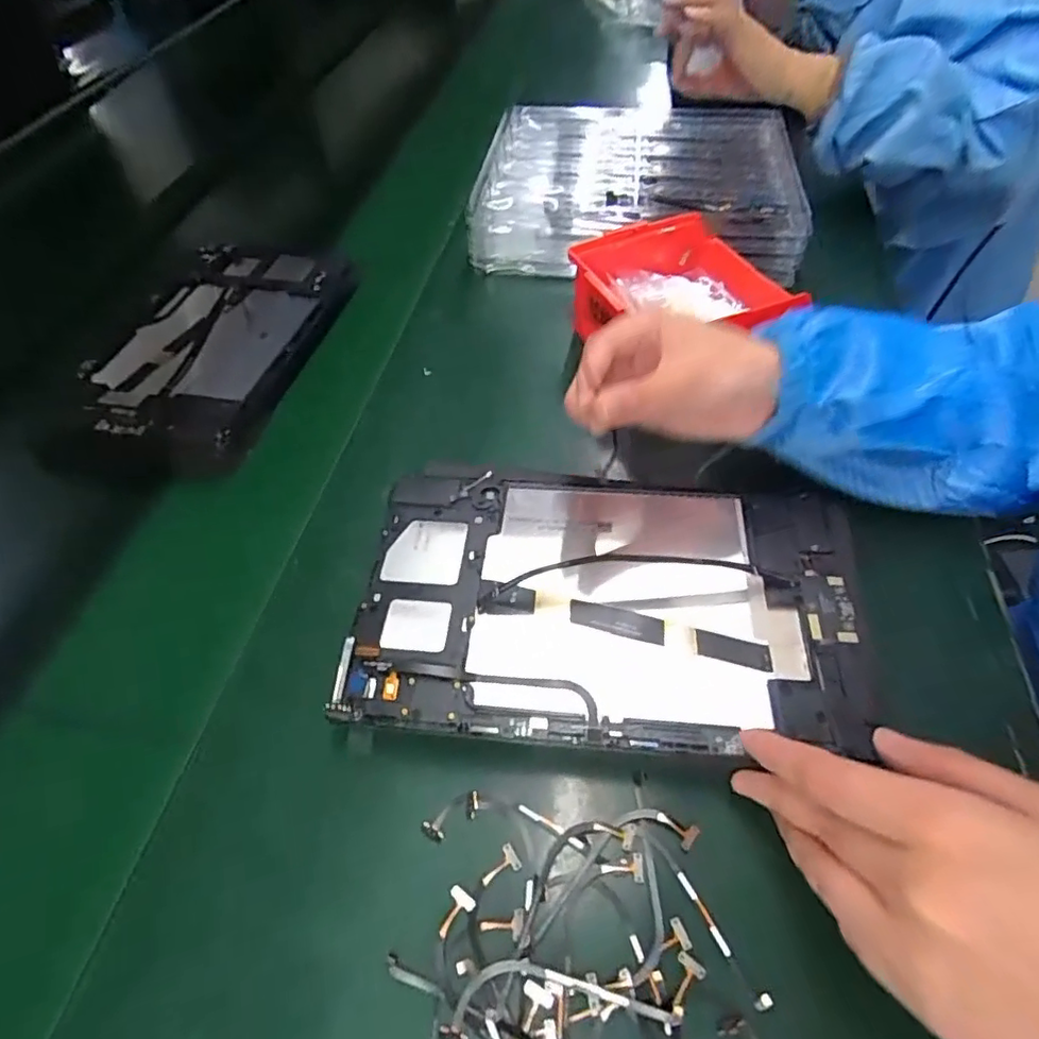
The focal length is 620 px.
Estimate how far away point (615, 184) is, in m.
0.565
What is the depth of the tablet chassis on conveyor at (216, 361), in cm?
51.6
